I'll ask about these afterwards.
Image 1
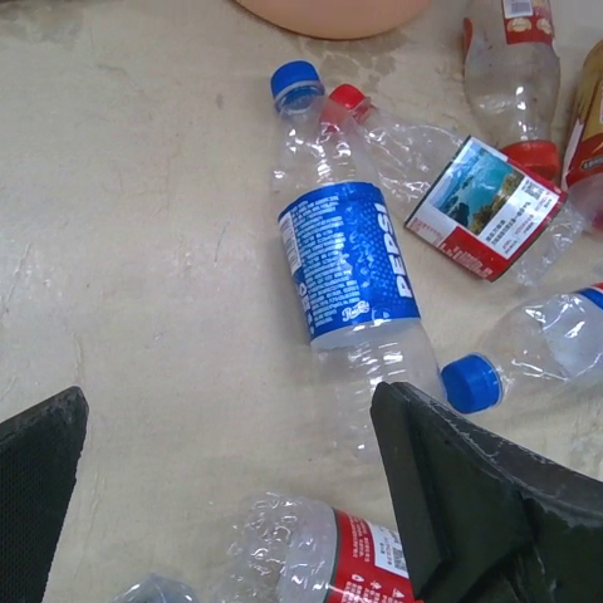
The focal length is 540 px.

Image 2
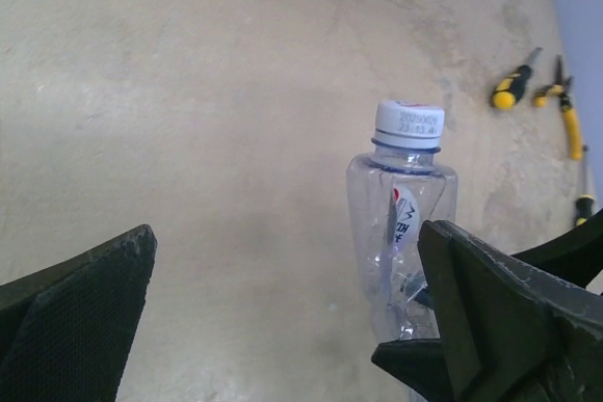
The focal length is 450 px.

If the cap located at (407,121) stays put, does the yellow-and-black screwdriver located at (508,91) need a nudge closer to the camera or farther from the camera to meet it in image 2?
closer

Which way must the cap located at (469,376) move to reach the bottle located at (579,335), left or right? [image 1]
right

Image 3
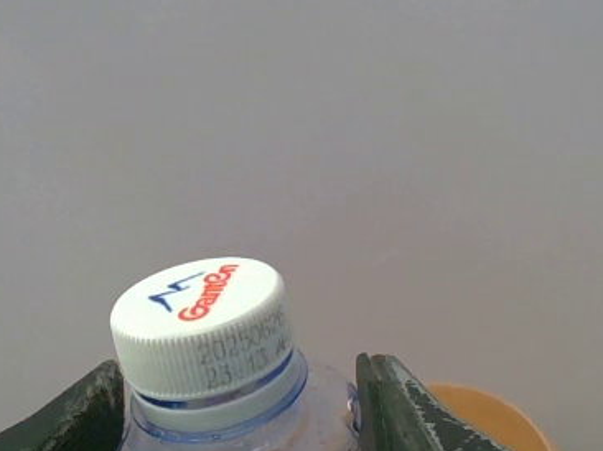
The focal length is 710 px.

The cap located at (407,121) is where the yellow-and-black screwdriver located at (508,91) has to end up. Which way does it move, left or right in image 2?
left

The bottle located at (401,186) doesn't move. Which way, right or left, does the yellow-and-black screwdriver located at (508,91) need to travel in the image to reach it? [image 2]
left

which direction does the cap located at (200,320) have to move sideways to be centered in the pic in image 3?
right

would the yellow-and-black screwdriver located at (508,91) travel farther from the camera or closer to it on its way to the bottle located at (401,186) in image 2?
closer

